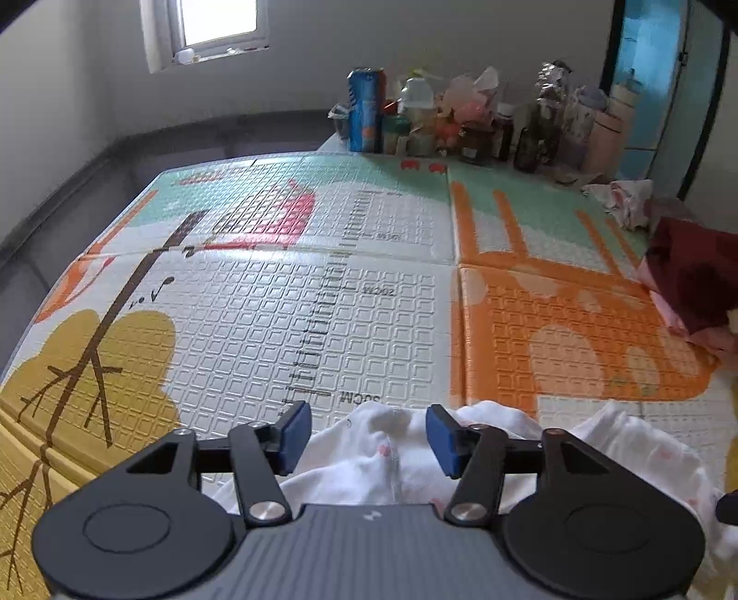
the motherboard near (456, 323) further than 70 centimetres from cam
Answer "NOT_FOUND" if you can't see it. NOT_FOUND
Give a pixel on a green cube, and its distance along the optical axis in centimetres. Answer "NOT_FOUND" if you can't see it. NOT_FOUND
How much more distant from the viewpoint is pixel (127, 127) than the play mat near (276, 300)? Measure in centimetres. Roughly is fine. Number only. Answer "NOT_FOUND" if you can't see it. 83
Where in the image can you see a white cloth? Answer "NOT_FOUND" if you can't see it. (622, 199)
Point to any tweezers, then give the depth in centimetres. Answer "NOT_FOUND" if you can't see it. NOT_FOUND
